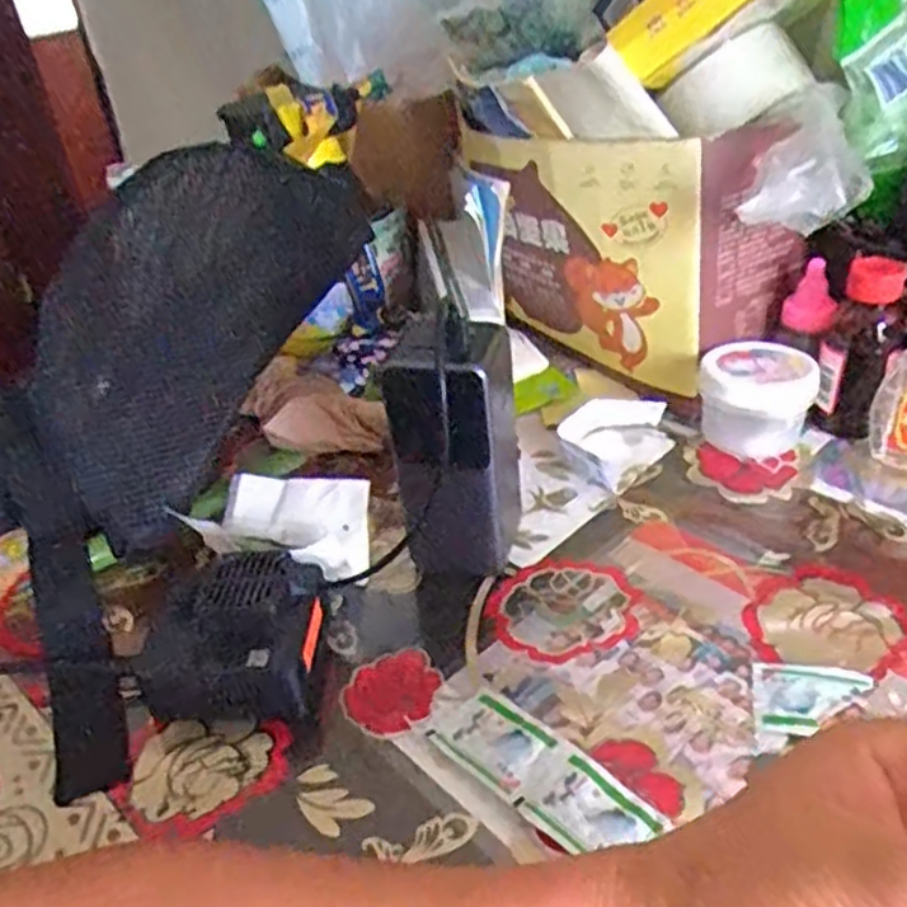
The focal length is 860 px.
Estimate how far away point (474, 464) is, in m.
0.41
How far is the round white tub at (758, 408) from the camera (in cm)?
53.4
